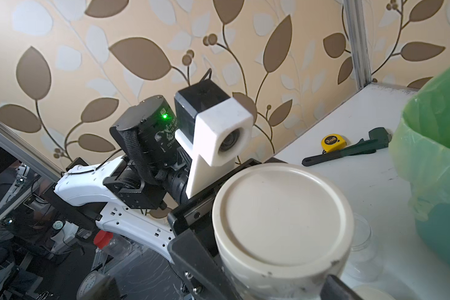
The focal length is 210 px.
the beige round lid at pixel (282, 214) grasp width: 79 millimetres.
